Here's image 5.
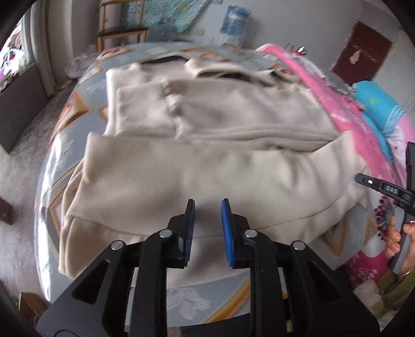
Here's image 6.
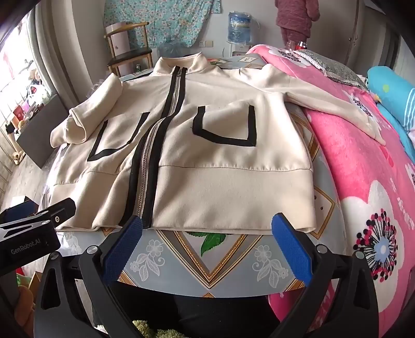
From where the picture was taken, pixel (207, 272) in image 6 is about 159 mm away.
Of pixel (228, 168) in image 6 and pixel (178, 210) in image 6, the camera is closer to pixel (178, 210) in image 6.
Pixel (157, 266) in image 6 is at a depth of 162 mm.
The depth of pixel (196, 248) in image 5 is 116 mm.
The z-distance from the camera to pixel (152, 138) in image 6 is 231 mm.
